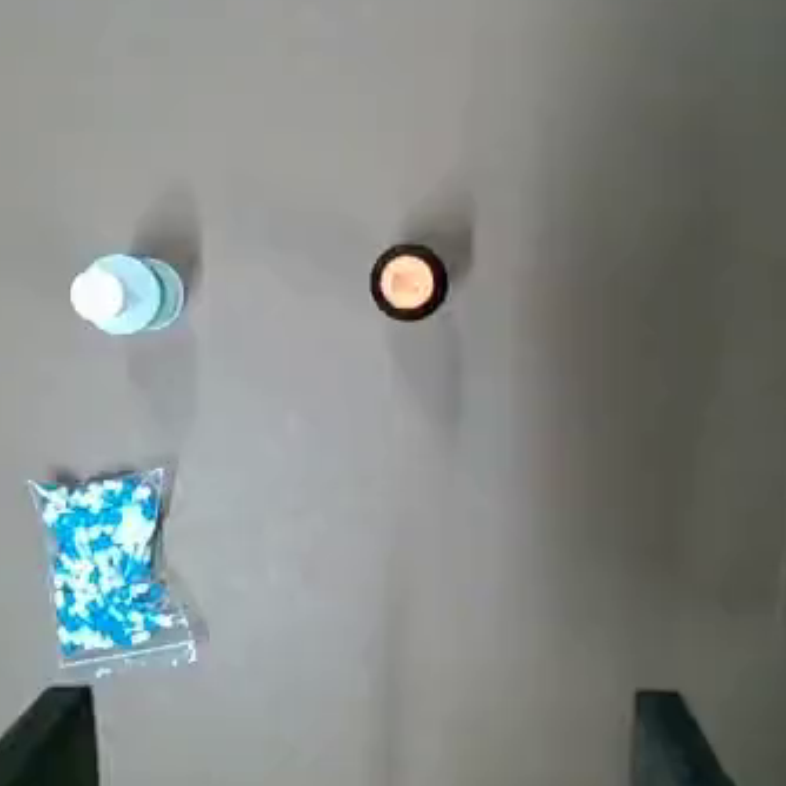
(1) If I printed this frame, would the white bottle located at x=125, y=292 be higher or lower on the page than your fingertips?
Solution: higher
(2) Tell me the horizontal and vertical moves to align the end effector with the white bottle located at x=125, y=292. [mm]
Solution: 162 left; 70 up
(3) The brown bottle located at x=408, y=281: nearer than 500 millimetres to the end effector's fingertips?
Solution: yep
